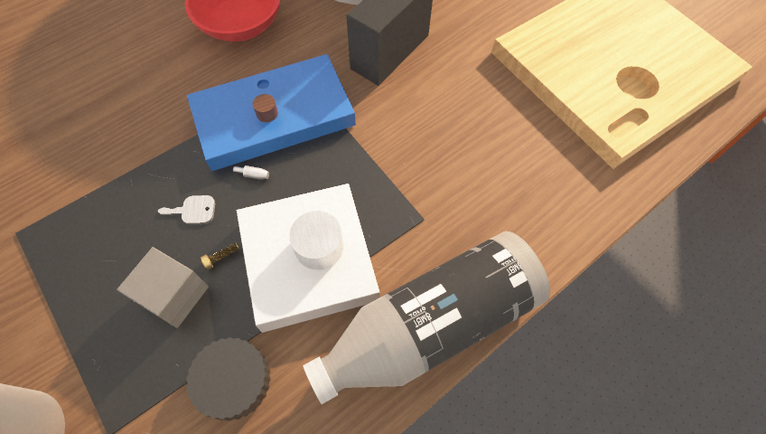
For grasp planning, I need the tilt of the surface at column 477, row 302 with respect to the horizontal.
21 degrees

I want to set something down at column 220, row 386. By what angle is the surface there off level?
0 degrees

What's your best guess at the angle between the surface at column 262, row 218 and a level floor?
0 degrees

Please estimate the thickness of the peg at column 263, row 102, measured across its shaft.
2.1 cm

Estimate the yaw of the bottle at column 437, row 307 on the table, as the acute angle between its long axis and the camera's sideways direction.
29 degrees

